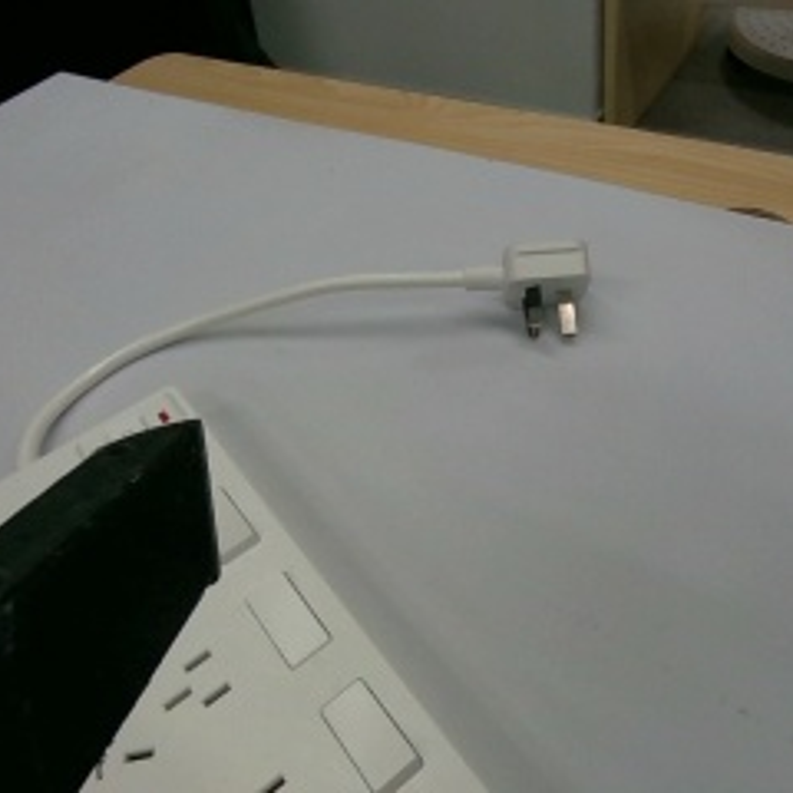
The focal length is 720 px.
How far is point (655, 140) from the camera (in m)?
0.45
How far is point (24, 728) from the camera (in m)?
0.06
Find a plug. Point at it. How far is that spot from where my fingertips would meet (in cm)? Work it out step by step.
Where the fingertips would meet: pixel (534, 438), depth ~ 11.2 cm
Plug: pixel (543, 265), depth ~ 29.4 cm
Ahead = object depth - fingertip depth = 29.4 - 11.2 = 18.2 cm
Right of the fingertips ~ 1.8 cm
Down from the fingertips ~ -6.0 cm
Total distance = sqrt(ahead**2 + right**2 + down**2) = sqrt(18.2**2 + 1.8**2 + (-6.0)**2) = 19.2 cm
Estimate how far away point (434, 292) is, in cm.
34.0
